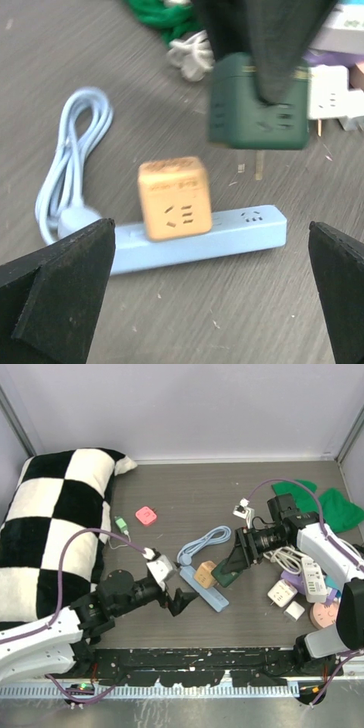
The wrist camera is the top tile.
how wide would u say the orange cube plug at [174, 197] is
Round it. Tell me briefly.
Around 0.06 m across.
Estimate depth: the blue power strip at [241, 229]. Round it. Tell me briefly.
Looks like 0.30 m.
